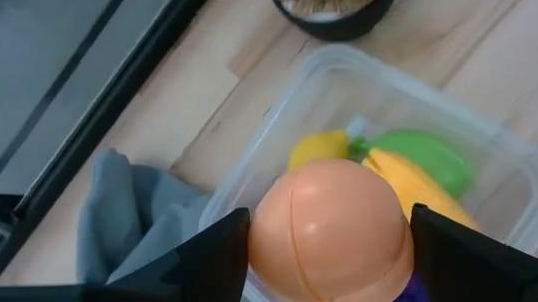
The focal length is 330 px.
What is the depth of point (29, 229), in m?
0.37
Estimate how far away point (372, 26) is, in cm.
25.0
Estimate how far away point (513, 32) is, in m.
0.24
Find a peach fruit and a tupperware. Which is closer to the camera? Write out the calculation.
Peach fruit: at (330, 237), depth ≈ 8.8 cm
Tupperware: at (520, 182), depth ≈ 22.6 cm
Compare the depths: 8.8 < 22.6
Answer: peach fruit
